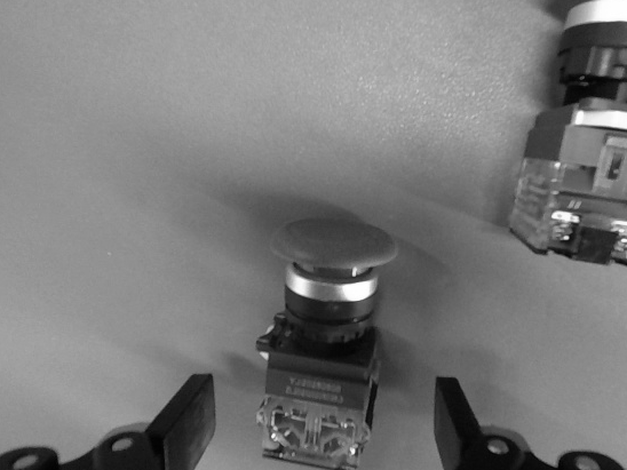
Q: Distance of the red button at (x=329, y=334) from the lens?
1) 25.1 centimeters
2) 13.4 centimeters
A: 2)
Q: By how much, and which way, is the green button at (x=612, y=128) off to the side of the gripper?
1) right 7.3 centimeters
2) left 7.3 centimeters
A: 1)
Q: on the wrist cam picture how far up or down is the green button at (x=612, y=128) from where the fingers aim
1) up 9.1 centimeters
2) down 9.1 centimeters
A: 1)
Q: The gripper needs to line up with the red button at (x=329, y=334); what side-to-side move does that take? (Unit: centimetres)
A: right 0.2 centimeters
